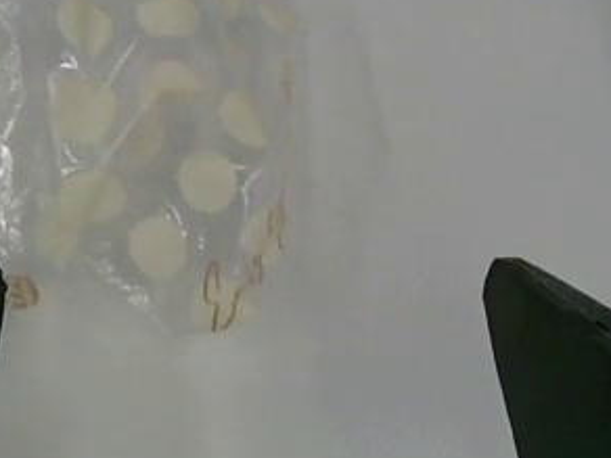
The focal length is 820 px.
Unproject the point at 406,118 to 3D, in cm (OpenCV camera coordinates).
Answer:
(6.3, -6.9, 51.2)

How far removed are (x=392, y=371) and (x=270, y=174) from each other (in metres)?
0.13

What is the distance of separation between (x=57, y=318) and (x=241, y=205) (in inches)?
4.79

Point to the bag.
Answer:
(95,166)

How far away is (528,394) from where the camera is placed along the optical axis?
0.433 feet

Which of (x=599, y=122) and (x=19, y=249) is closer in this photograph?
(x=19, y=249)

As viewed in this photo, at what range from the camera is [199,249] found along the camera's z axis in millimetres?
471

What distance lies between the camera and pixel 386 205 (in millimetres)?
490

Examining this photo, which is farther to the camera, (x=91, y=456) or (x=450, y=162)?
(x=450, y=162)

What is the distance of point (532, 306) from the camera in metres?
0.13

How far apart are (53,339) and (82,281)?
0.117 feet

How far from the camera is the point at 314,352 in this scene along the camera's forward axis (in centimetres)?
45.8

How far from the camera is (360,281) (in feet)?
1.55

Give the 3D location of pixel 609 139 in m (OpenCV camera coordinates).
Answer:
(0.190, -0.057, 0.519)

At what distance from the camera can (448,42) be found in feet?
1.75

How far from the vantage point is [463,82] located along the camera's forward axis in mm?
523

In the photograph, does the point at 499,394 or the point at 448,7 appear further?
the point at 448,7

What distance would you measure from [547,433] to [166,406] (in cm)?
34.2
